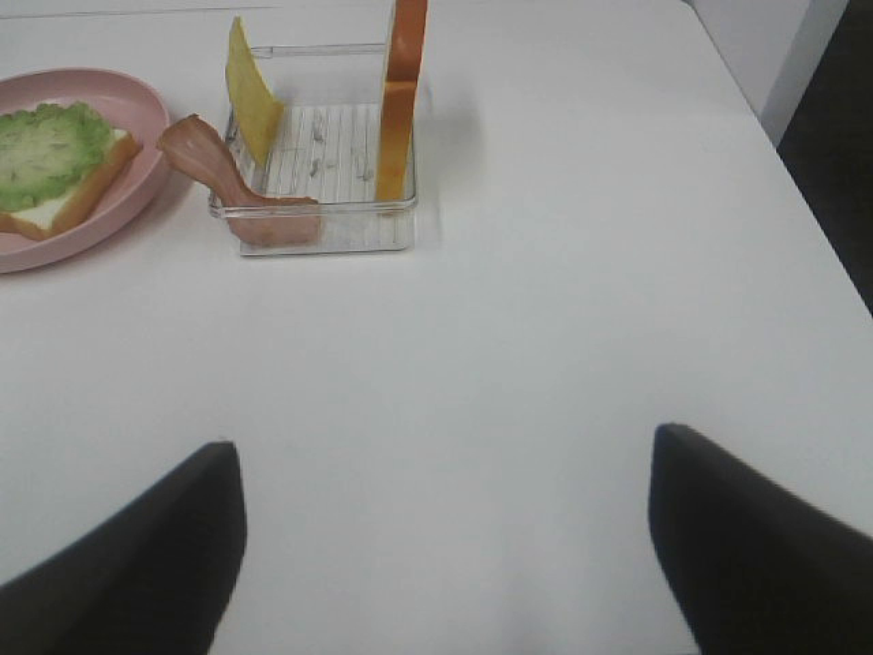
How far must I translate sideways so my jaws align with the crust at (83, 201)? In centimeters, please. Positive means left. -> 23.7
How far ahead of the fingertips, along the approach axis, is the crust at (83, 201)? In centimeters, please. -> 37.4
